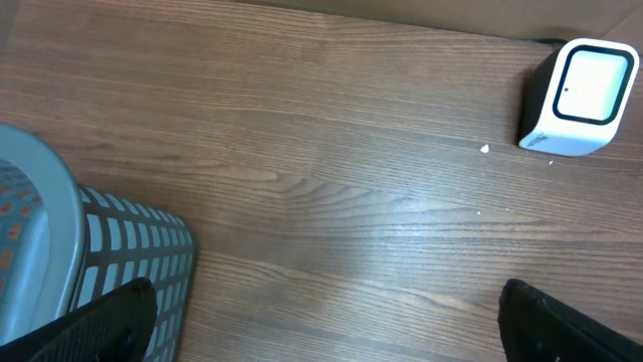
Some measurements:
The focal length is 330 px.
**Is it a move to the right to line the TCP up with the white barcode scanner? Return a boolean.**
true

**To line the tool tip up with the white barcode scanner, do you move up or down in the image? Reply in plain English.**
For the jaws to point directly at the white barcode scanner, the camera frame direction is up.

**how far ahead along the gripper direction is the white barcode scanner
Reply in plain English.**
Measured along the approach axis, the fingertips are short of the white barcode scanner by 0.322m.

